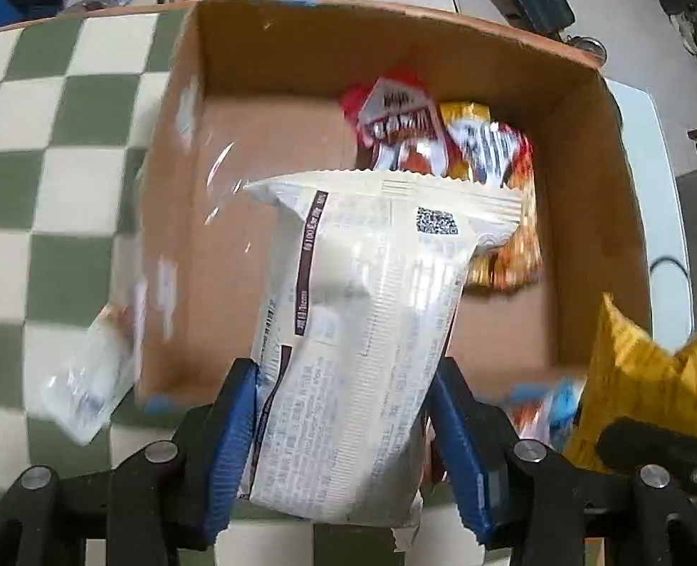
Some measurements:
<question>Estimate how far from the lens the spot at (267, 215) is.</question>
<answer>The estimated depth of the spot at (267, 215) from the camera is 319 millimeters.</answer>
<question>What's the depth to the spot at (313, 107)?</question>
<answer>The camera sees the spot at (313, 107) at a depth of 337 millimeters.</answer>
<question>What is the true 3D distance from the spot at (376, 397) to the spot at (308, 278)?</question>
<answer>The vector from the spot at (376, 397) to the spot at (308, 278) has a length of 32 millimeters.</answer>
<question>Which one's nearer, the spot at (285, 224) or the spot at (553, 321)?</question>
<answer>Between the spot at (285, 224) and the spot at (553, 321), the one closer to the camera is the spot at (285, 224).</answer>
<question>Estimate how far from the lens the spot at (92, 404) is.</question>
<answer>The camera sees the spot at (92, 404) at a depth of 280 millimeters.</answer>
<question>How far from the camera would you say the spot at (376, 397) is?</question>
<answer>The image puts the spot at (376, 397) at a depth of 99 millimeters.</answer>
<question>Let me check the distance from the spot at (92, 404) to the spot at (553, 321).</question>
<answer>Measured point to point, the spot at (92, 404) and the spot at (553, 321) are 386 millimeters apart.</answer>
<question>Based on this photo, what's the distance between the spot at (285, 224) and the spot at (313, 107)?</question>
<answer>A straight line from the spot at (285, 224) to the spot at (313, 107) would be 266 millimeters long.</answer>
